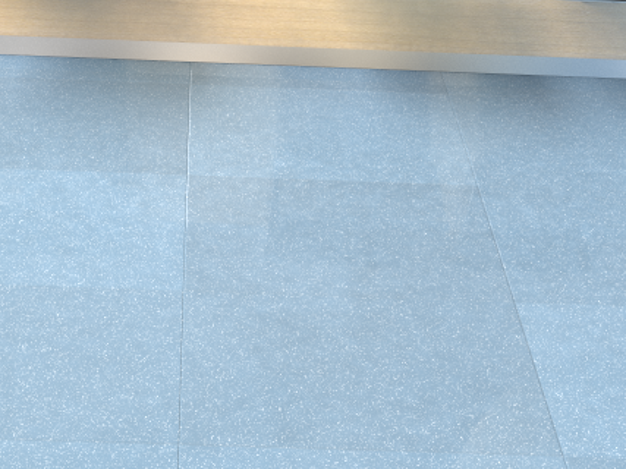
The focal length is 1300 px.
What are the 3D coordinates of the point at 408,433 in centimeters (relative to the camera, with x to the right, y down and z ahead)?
(18, 39, 254)

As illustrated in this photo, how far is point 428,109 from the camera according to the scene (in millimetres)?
3664

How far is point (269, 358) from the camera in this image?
269 cm

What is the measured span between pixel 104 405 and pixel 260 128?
1.18m

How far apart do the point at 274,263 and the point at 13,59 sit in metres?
1.21

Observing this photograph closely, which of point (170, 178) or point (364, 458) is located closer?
point (364, 458)

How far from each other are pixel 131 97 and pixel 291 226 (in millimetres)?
745

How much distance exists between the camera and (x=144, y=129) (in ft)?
11.3

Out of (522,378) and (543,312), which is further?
(543,312)

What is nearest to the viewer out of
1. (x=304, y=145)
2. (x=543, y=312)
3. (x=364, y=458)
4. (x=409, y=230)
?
(x=364, y=458)

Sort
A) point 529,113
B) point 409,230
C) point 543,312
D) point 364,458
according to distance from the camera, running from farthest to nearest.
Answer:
point 529,113, point 409,230, point 543,312, point 364,458

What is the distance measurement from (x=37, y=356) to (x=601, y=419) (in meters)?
1.14

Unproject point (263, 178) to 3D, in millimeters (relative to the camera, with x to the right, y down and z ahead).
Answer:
(-127, -142, 3285)

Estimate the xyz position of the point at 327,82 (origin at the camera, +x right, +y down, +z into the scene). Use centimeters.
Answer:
(4, -43, 375)

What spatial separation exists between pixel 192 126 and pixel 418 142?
60 cm

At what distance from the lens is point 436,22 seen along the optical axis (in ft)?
12.6

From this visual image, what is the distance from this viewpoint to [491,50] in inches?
152

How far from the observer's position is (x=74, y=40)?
3.74 metres

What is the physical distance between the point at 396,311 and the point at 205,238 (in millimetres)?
493

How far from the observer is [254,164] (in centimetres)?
334

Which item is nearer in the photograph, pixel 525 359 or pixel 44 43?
pixel 525 359

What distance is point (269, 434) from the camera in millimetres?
2502

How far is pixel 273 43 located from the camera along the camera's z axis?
12.5 feet
